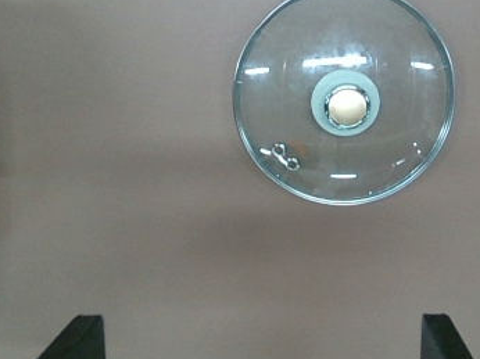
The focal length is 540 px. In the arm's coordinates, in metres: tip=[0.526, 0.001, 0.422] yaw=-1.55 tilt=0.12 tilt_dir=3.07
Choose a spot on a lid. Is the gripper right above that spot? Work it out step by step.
Lid: pixel (344, 86)
Spot straight below the gripper: (292, 100)
Gap right in the image ≈ 0.054 m
Gap up in the image ≈ 0.017 m
Image right, in the arm's axes = (cos(yaw), sin(yaw)) = (cos(-1.55), sin(-1.55)) = (0.021, -1.000)
Image up, in the arm's axes = (-sin(yaw), cos(yaw)) = (1.000, 0.021)
Move = gap right · image right + gap up · image up = 0.054 · (0.021, -1.000) + 0.017 · (1.000, 0.021) = (0.018, -0.054) m
New position = tip + move = (0.526, 0.001) + (0.018, -0.054) = (0.544, -0.053) m
Length of the move = √(0.018² + (-0.054)²) = 0.057 m
Lined up (within 0.02 m)? 0.057 ≥ 0.02, so no
